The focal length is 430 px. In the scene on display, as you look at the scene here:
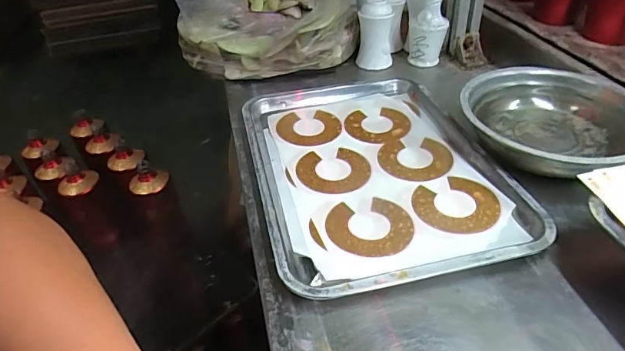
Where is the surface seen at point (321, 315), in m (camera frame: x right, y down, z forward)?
(0.007, 0.115, 0.355)

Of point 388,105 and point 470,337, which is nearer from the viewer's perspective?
point 470,337

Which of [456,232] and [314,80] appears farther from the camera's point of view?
[314,80]

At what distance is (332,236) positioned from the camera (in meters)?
0.42

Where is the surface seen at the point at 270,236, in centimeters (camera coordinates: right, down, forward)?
(-3.8, 5.6, 39.8)

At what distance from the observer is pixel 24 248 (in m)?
0.28

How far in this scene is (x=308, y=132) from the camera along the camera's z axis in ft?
1.84

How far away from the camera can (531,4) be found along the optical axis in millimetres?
806

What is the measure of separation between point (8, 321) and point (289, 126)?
384 mm

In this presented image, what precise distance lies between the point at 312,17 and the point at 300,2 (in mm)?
67

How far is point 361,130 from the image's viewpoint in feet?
1.85

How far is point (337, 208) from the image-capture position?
45.0 centimetres

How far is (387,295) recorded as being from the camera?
363 millimetres

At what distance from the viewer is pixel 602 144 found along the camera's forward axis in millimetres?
495

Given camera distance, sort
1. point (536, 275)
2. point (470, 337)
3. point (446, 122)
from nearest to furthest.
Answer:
point (470, 337) < point (536, 275) < point (446, 122)

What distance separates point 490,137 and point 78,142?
907mm

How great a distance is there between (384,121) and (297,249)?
0.816ft

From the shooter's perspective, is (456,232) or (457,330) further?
(456,232)

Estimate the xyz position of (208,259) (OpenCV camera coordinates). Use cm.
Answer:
(-20.9, 16.8, 87.0)

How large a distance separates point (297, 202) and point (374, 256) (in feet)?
0.34

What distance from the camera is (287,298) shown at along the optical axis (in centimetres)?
36.2

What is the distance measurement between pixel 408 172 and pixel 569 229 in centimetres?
16.6

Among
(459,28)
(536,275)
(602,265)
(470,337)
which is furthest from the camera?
(459,28)
